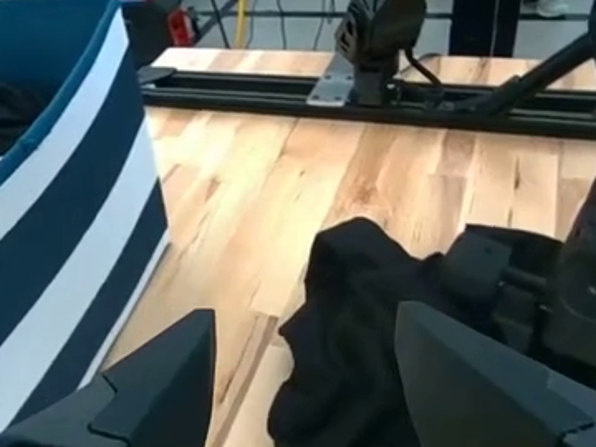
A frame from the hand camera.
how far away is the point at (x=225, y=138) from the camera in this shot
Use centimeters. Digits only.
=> 73
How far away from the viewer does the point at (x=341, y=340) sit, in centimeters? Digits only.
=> 42
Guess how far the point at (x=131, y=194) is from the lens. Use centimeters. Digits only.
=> 46
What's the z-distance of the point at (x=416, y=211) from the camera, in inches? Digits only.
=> 23
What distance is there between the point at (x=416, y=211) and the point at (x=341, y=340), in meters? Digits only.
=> 0.22
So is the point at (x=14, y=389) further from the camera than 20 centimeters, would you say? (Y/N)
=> Y
